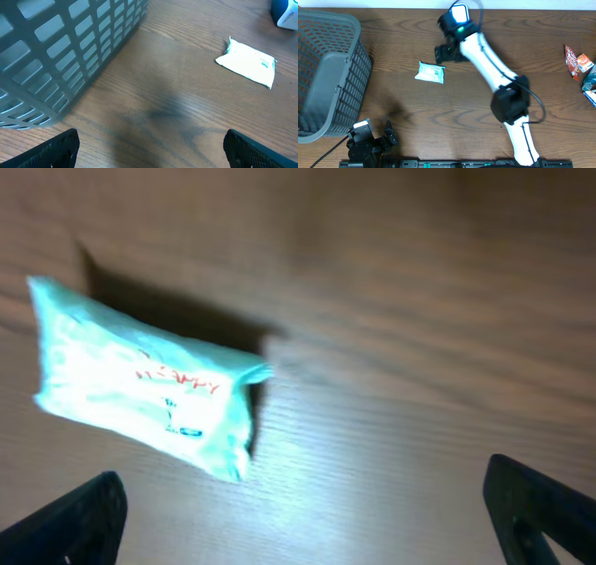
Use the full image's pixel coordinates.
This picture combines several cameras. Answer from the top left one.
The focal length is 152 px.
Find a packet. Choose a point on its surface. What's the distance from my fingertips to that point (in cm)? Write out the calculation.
Where the fingertips would meet: pixel (149, 138), depth ≈ 9.5 cm
Packet: pixel (248, 63), depth ≈ 32.6 cm
Ahead = object depth − fingertip depth = 32.6 − 9.5 = 23.1 cm
Right of the fingertips ≈ 21.4 cm
Down from the fingertips ≈ -8.0 cm
Straight-line distance = √(ahead² + right² + down²) = √(23.1² + 21.4² + (-8.0)²) = 32.5 cm
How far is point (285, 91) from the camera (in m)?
0.336
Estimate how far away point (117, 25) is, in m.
0.236
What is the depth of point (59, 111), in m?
0.215
